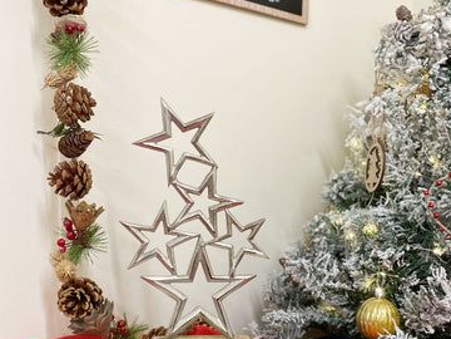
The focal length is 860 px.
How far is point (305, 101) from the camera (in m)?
1.702
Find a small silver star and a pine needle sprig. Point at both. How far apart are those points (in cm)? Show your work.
Small silver star: pixel (168, 134), depth ≈ 127.3 cm
Pine needle sprig: pixel (72, 50), depth ≈ 131.5 cm
Difference in the image plane ≈ 20.1 cm
Depth difference = 131.5 - 127.3 = 4.2 cm
Distance = √(difference in the image plane² + depth difference²) = √(20.1² + 4.2²) = 20.5 cm
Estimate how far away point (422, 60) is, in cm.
148.1
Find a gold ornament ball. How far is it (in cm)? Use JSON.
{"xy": [377, 318], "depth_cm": 134.4}
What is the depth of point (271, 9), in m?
1.625
